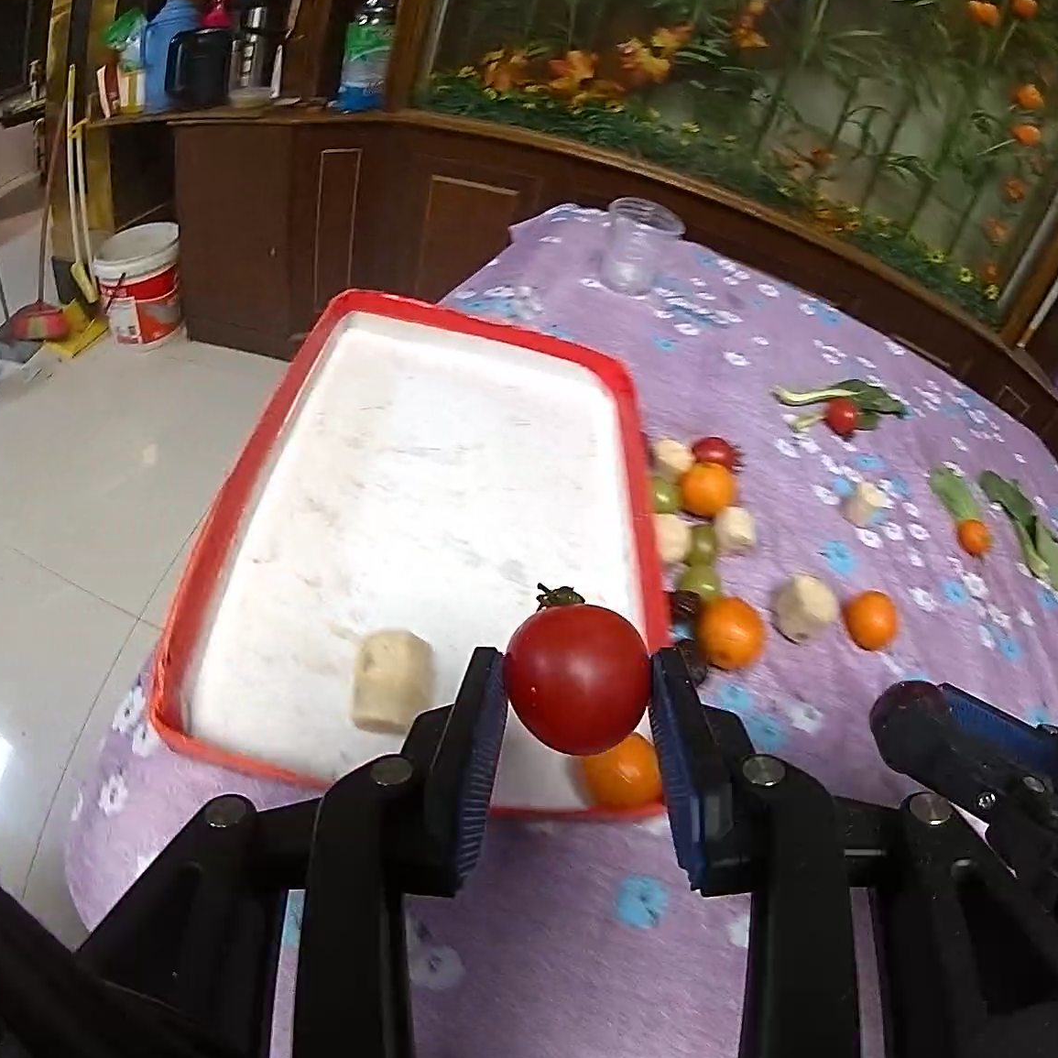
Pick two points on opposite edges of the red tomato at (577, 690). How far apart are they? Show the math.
Real size ≈ 3.2 cm
Opposite edges: (570, 604), (583, 754)
Apparent size = √((583 - 570)² + (754 - 604)²) = 151 px
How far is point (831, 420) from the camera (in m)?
0.474
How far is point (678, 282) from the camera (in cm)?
60.8
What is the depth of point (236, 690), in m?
0.191
